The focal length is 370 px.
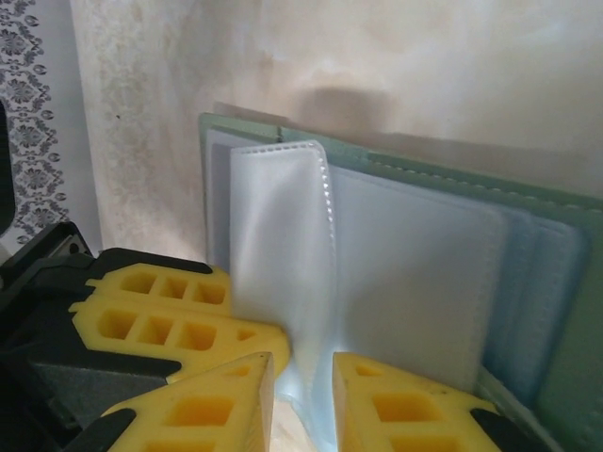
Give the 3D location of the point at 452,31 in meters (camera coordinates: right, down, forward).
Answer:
(0.030, -0.040, 0.074)

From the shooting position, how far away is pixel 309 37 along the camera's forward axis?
10.9 centimetres

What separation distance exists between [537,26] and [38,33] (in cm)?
62.6

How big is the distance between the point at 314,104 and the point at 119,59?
26.3 cm

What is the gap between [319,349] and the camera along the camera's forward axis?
0.113 meters

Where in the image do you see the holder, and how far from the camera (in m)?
[452,172], 0.077 m

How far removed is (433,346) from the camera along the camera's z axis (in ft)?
0.262

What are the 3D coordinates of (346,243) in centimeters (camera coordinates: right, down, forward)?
(1.2, 0.3, 9.7)

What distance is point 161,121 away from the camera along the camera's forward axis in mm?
235

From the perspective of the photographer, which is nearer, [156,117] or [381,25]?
[381,25]

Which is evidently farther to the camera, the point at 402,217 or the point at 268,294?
the point at 268,294

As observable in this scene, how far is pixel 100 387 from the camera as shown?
9.8 centimetres

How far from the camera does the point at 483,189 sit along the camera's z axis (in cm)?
7.2

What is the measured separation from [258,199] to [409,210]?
0.044 metres

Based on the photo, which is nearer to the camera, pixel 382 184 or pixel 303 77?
pixel 382 184

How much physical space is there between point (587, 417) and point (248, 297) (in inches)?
3.41

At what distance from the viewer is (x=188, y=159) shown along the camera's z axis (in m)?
0.204

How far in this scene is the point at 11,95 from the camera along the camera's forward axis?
49.4 cm
